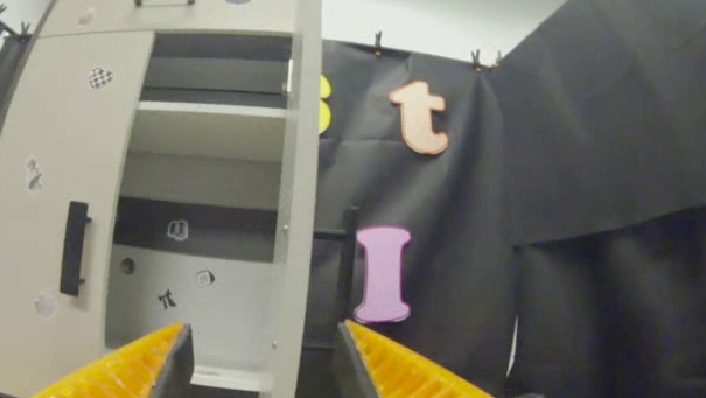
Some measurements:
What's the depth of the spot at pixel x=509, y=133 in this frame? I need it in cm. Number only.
116.2
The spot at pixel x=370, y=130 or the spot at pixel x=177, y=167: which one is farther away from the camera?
spot at pixel x=370, y=130
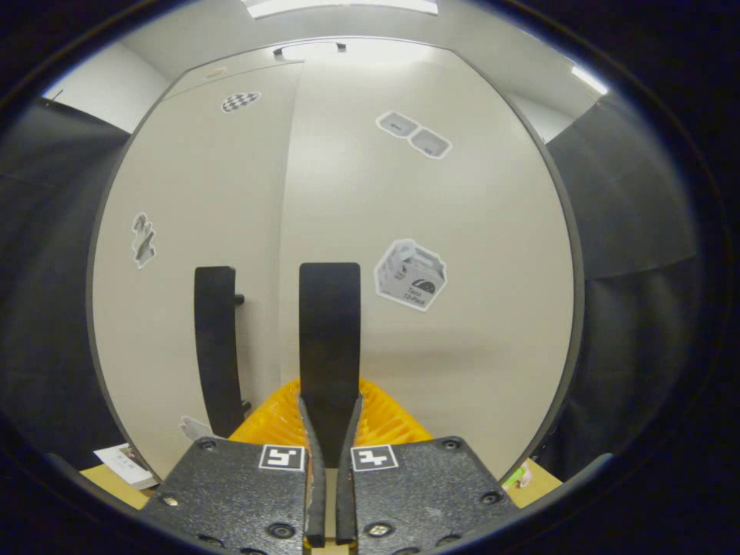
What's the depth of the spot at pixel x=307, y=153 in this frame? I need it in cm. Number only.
16.6
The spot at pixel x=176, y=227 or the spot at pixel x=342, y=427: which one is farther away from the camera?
spot at pixel x=176, y=227
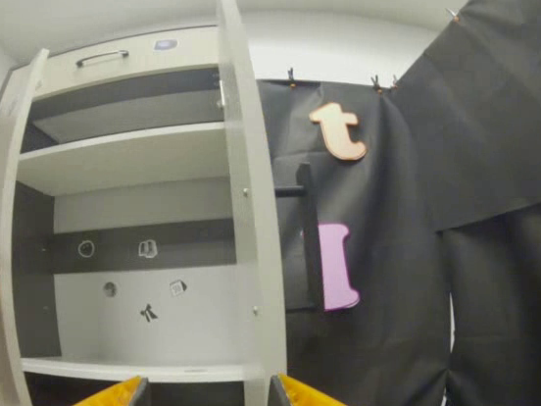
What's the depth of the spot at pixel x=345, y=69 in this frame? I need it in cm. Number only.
131.2
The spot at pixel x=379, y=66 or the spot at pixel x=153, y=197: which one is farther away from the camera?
spot at pixel x=379, y=66
